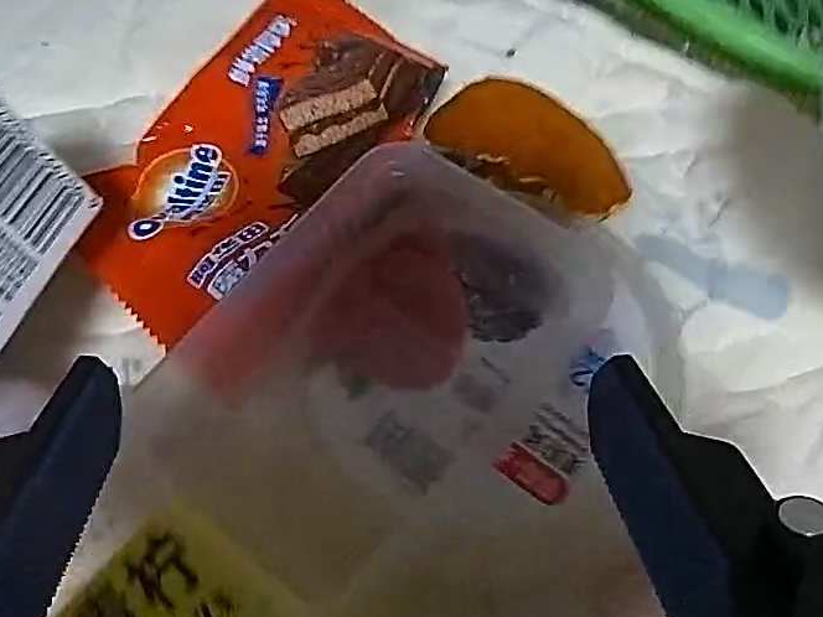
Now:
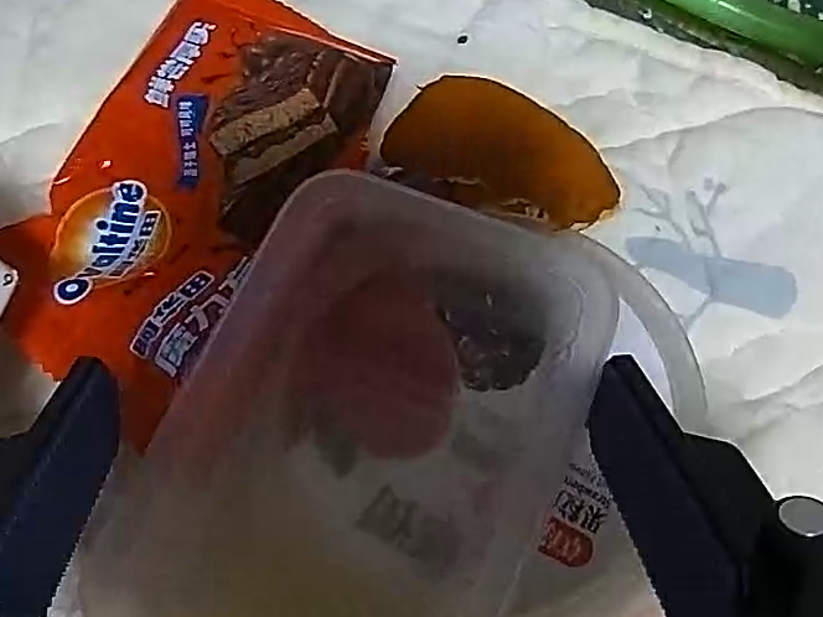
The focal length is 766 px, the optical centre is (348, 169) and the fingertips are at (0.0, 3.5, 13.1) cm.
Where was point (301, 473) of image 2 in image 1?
[318, 393]
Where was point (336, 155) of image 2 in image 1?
[385, 136]
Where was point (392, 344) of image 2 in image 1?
[413, 297]
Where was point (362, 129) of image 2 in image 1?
[409, 118]
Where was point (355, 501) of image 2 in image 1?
[362, 421]
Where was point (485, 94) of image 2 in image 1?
[522, 98]
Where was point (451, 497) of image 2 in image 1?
[447, 429]
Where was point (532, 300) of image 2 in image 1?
[541, 273]
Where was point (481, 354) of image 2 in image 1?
[489, 311]
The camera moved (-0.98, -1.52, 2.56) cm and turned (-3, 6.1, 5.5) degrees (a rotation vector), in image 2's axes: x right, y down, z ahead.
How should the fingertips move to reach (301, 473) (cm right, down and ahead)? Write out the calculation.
Same point in image 1: (318, 393)
Lens distortion: too large to triangulate
Estimated depth ~ 13.1 cm
Right of the camera ~ -0.8 cm
Down from the camera ~ 5.5 cm
Offset = (right, down, depth) - fingertips = (-0.8, 5.5, 13.1) - (0.0, 3.5, 13.1) = (-0.8, 2.0, 0.0) cm
If I closed now, would that point be between the fingertips? no
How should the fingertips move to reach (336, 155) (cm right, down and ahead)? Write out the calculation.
Same point in image 1: (385, 136)
Lens distortion: small
Without the rotation = (385, 136) rotated by (3, -6.1, -5.5) degrees = (298, 96)
Parallax in y = 96 - 155 = -59 px
Pixels from centre = 96 - 169 = -73 px
Depth = (focal length * move down - pixels from centre * move ahead) / parallax = (766 * (-1.52) - (-73) * 2.56) / (-59) = (-1164.32 - (-186.88)) / (-59) = -977.44 / (-59) = 16.6 cm
Right of the camera = (x - centre x) * depth / focal length = (336 - 348) * 16.6 / 766 = -0.3 cm
Down from the camera = (y - centre y) * depth / focal length = (155 - 169) * 16.6 / 766 = -0.3 cm
Offset = (right, down, depth) - fingertips = (-0.3, -0.3, 16.6) - (0.0, 3.5, 13.1) = (-0.3, -3.8, 3.5) cm
If I closed now, would that point be between the fingertips? no
